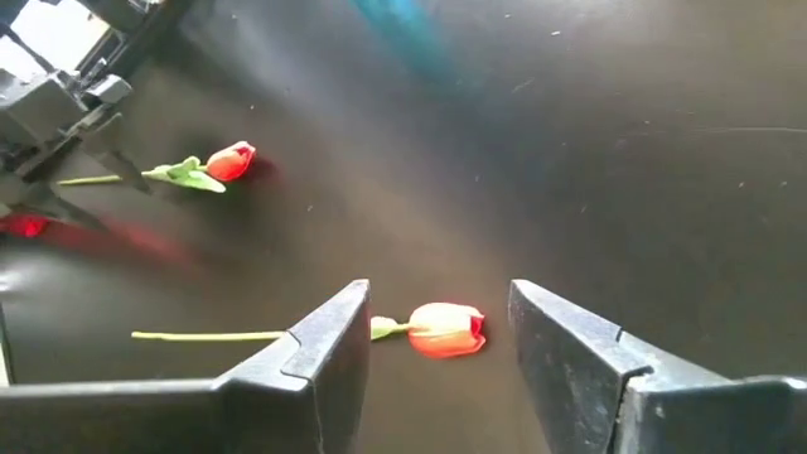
- Distance between end-effector fingertips and the red tulip seen at (447,336)? Answer in a sentence.
- Distance from the claw tips to the red tulip seen at (447,336) is estimated at 15.1 centimeters.
